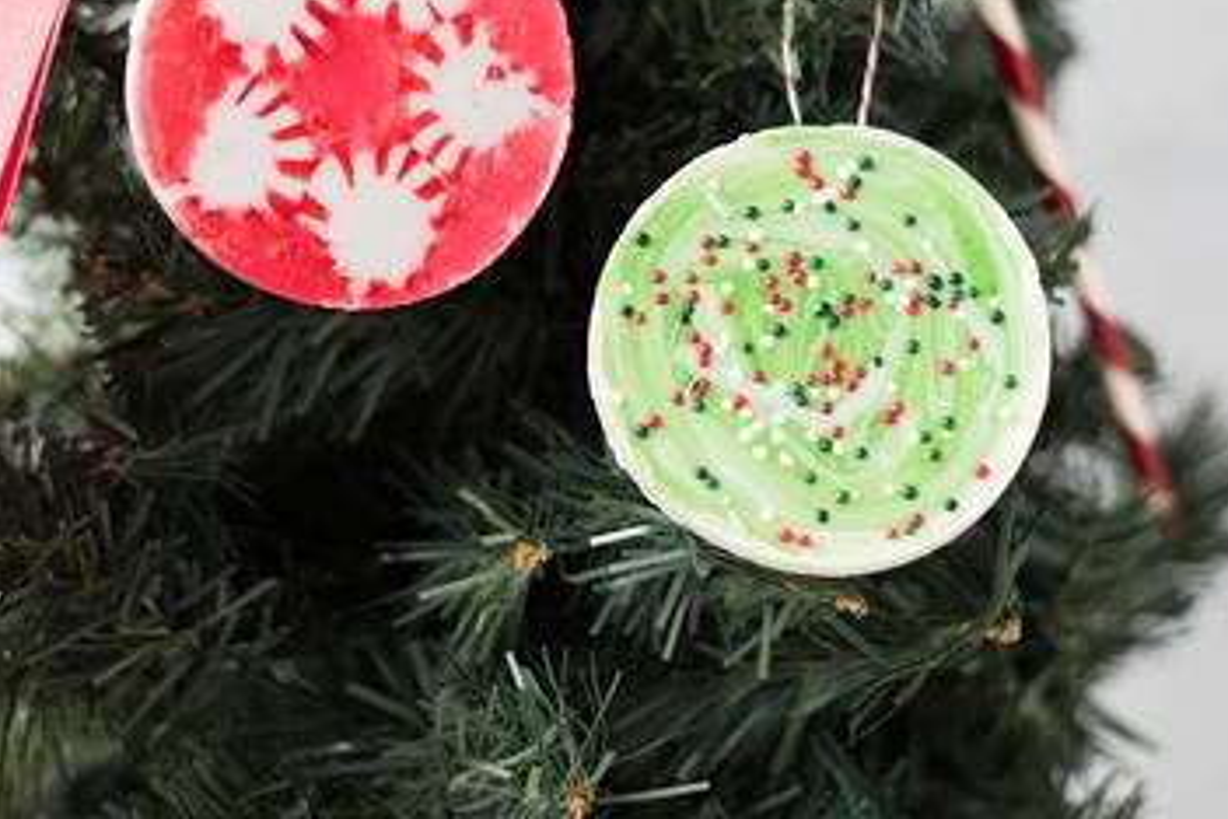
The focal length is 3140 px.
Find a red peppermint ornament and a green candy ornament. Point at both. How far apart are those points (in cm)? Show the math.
Red peppermint ornament: at (351, 82), depth ≈ 50.7 cm
Green candy ornament: at (820, 344), depth ≈ 50.9 cm
Offset in the image plane ≈ 8.7 cm
Depth offset = 50.9 - 50.7 = 0.2 cm
Straight-line distance = sqrt(offset in the image plane^2 + depth offset^2) = sqrt(8.7^2 + 0.2^2) = 8.7 cm
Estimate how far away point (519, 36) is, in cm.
51.1
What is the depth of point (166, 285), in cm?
54.8
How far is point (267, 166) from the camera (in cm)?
50.5
